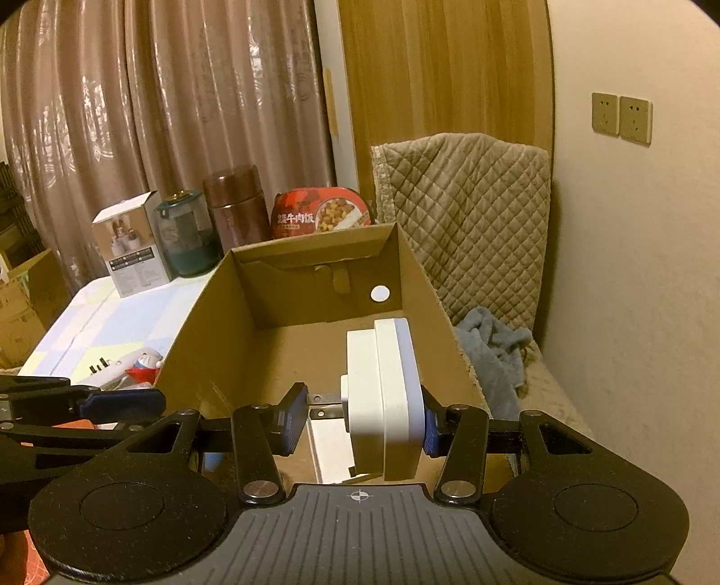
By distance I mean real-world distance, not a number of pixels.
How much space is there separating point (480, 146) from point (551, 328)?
558 mm

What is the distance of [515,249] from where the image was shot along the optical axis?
72.3 cm

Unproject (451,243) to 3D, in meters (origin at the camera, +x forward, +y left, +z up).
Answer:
(0.705, -0.202, 0.147)

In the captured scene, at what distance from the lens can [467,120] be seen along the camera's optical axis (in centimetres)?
62.6

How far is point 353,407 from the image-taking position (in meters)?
0.108

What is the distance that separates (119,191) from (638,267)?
77.88 inches

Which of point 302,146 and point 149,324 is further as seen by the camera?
point 302,146

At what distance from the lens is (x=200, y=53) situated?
3.386 ft

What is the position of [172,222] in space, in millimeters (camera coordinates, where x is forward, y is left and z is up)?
(571, 364, 172)

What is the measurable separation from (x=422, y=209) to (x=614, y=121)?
0.471m

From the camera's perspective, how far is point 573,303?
74.7 cm

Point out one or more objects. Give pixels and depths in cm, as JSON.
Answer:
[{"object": "quilted cover", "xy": [464, 216], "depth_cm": 68.2}, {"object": "white plug adapter", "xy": [386, 396], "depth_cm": 10.6}]

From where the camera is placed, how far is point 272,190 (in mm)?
1401

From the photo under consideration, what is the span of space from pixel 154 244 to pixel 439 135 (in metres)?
0.624

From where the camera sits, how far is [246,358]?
0.401 m

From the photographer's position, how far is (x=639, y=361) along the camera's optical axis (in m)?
0.524

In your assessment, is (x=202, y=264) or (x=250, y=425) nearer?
(x=250, y=425)

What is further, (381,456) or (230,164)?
(230,164)
